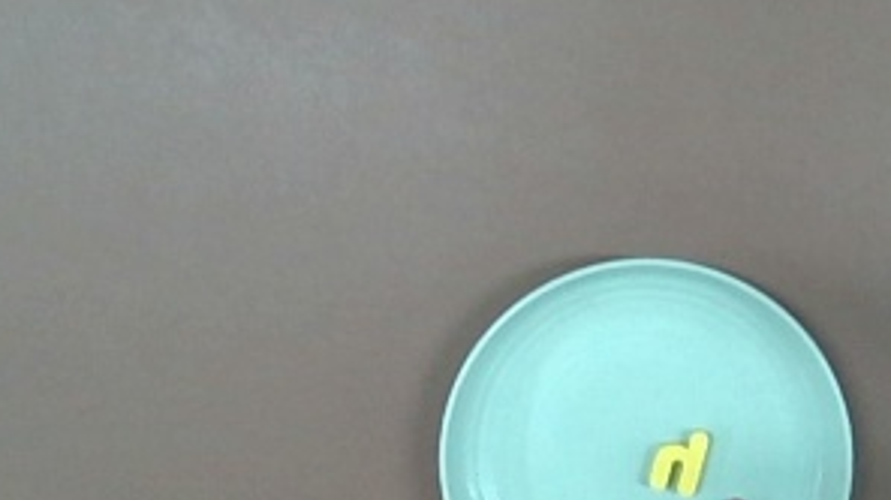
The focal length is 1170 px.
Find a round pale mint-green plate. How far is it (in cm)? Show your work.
Location: (627, 356)
Endpoints: (440, 459), (853, 459)
Size in pixels = 853 − 440 = 413 px
True size ≈ 20.0 cm
Depth = focal length × true size / size in pixels = 1170 × 20.0 / 413 = 56.7 cm
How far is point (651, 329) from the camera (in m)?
0.578
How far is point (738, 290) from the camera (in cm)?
55.2
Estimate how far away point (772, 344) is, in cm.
57.0
